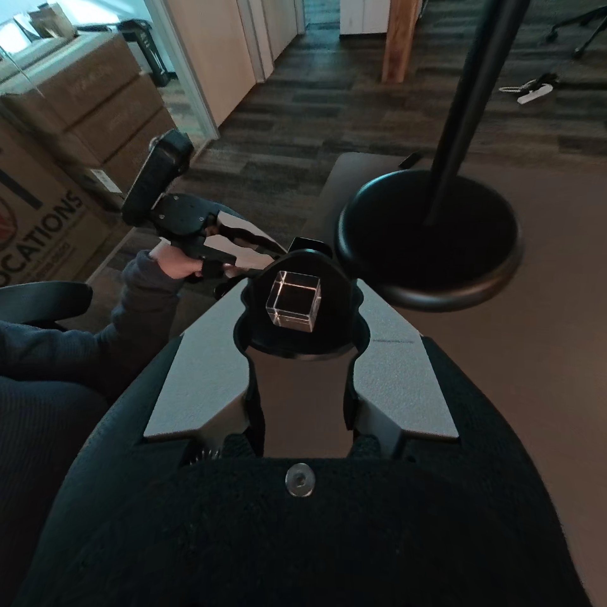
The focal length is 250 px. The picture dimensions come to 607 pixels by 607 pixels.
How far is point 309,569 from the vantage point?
40 millimetres

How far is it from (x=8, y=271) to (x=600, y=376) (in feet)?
6.81

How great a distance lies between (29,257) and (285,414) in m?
1.82

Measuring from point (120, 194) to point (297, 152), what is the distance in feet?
4.10

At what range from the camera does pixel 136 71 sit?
156.6cm

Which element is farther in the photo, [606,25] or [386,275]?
[606,25]

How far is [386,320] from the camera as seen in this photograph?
0.330 ft

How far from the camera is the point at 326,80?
2.40m

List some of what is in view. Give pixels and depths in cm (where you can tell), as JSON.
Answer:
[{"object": "black dish", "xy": [298, 338], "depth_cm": 20.7}, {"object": "clear cube", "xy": [293, 303]}]

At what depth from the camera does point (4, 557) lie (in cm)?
19.6

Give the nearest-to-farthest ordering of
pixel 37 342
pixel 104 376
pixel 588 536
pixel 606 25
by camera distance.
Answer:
pixel 588 536 < pixel 37 342 < pixel 104 376 < pixel 606 25

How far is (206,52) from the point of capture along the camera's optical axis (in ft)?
6.32

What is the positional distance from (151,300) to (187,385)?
0.34 m

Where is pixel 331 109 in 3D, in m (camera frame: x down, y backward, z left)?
(-1.633, -2.148, -0.233)

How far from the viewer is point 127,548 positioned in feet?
0.14

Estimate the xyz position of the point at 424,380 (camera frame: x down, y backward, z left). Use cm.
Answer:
(2.3, -7.5, -3.6)

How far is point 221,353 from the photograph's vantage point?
0.279ft

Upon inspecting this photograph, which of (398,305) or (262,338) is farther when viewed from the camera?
(398,305)
